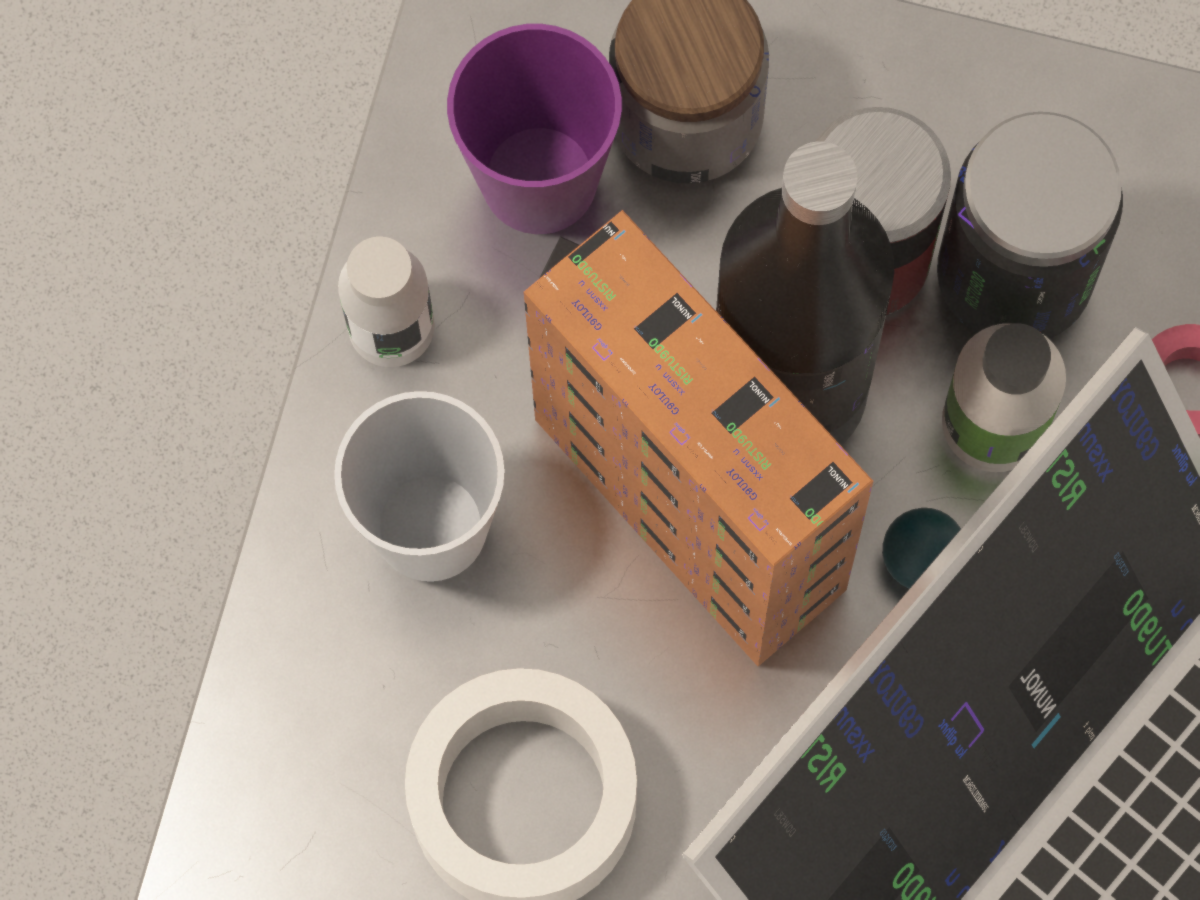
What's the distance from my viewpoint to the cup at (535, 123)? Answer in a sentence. It's 1.80 metres away.
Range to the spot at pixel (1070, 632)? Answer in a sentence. The camera is 1.65 metres from the spot at pixel (1070, 632).
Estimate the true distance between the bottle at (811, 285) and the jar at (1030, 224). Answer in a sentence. I'd say 0.15 metres.
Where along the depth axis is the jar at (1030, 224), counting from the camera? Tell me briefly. Roughly 1.65 metres from the viewpoint.
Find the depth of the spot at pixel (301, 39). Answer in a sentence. The spot at pixel (301, 39) sits about 2.66 metres away.
